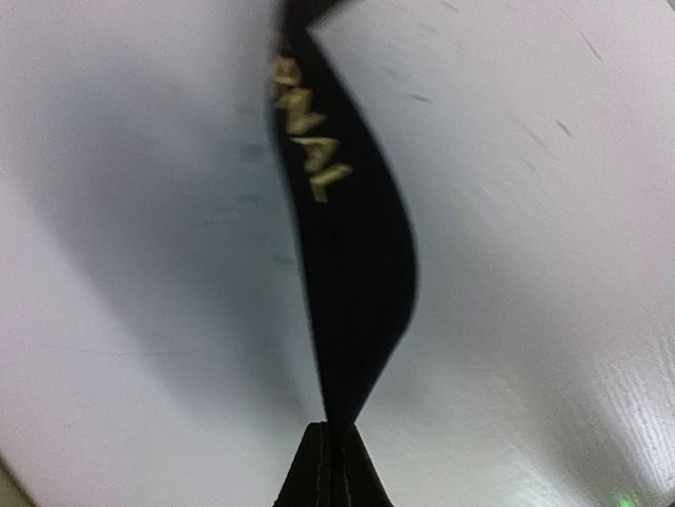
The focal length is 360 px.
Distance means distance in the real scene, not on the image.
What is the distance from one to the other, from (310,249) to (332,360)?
3.5 centimetres

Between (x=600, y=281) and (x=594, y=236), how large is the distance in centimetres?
1.5

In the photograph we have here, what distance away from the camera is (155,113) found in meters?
0.097

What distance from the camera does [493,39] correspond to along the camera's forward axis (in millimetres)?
83

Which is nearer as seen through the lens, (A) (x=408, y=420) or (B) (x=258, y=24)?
(B) (x=258, y=24)

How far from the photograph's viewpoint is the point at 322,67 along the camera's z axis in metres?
0.089

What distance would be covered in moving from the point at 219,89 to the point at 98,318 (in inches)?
3.64

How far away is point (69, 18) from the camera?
91 mm

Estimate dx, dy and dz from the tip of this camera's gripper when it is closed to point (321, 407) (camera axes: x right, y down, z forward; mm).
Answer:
(-5, -1, 19)

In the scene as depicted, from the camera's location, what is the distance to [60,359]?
0.406 ft

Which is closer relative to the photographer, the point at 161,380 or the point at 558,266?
the point at 558,266

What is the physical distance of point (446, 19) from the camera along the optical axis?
8.3 cm

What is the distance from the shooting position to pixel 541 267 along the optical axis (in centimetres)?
9.5

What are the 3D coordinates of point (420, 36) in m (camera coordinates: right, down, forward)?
(0.025, -0.059, 0.085)

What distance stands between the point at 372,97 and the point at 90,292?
116 mm

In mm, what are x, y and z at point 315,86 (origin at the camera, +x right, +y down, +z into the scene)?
(-4, -45, 90)

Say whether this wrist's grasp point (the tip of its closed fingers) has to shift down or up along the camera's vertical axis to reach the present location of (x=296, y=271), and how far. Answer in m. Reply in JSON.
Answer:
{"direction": "up", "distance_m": 0.046}

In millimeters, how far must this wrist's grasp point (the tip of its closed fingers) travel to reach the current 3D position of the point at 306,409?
22

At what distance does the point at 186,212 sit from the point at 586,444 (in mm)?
172

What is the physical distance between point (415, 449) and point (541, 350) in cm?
5.5

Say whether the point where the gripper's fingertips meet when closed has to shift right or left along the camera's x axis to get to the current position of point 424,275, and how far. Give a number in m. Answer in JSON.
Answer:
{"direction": "right", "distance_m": 0.024}

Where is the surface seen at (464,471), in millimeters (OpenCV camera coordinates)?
(51, 82, 114)

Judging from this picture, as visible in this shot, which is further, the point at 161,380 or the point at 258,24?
the point at 161,380

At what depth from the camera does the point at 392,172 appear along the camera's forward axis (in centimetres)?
9.4

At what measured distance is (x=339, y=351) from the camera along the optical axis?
10.6 centimetres
